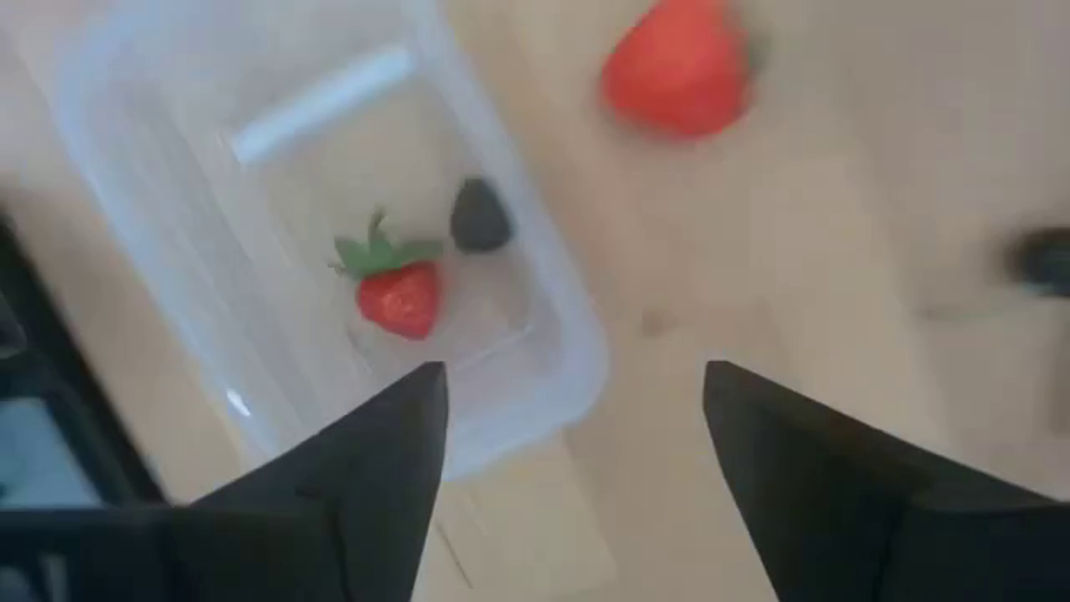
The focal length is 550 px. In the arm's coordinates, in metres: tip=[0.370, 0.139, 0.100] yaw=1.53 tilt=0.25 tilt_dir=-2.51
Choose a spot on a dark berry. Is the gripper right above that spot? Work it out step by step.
Dark berry: at (480, 214)
Going straight down, the gripper lands at: (610, 304)
Error right in the image ≈ -0.046 m
Error up in the image ≈ 0.034 m
Image right, in the arm's axes = (cos(yaw), sin(yaw)) = (cos(1.53), sin(1.53)) = (0.041, 0.999)
Image up, in the arm's axes = (-sin(yaw), cos(yaw)) = (-0.999, 0.041)
Move = error right * image right + error up * image up = -0.046 * (0.041, 0.999) + 0.034 * (-0.999, 0.041) = (-0.036, -0.045) m
Goal = tip + move = (0.370, 0.139) + (-0.036, -0.045) = (0.334, 0.094) m
Distance to move = sqrt((-0.036)^2 + (-0.045)^2) = 0.058 m
Lined up (within 0.02 m)? 0.058 >= 0.02, so no
